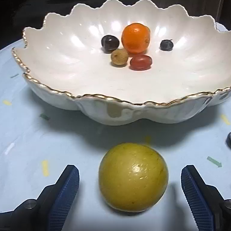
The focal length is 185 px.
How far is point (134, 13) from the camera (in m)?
0.298
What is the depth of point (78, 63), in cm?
24.2
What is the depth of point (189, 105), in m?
0.119
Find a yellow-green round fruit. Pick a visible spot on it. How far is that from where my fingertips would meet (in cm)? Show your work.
Where the fingertips would meet: pixel (130, 167), depth ≈ 13.1 cm
Yellow-green round fruit: pixel (133, 177), depth ≈ 10.2 cm
Ahead = object depth - fingertip depth = 10.2 - 13.1 = -2.9 cm
Right of the fingertips ≈ 0.2 cm
Down from the fingertips ≈ -0.1 cm
Distance = sqrt(ahead^2 + right^2 + down^2) = sqrt((-2.9)^2 + 0.2^2 + (-0.1)^2) = 2.9 cm
